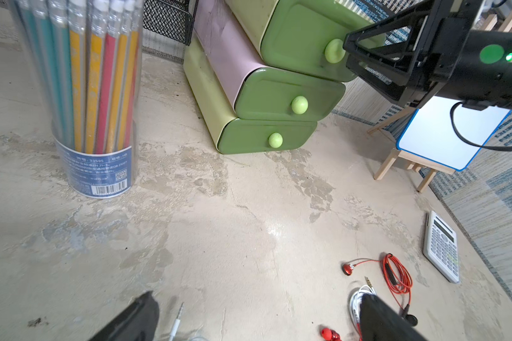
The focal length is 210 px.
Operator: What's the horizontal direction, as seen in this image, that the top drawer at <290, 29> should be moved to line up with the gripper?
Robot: left
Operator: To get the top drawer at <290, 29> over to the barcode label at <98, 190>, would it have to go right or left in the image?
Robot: left
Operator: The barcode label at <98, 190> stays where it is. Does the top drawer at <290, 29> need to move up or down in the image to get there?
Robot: down
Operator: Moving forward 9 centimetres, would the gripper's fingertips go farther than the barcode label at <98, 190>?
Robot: no
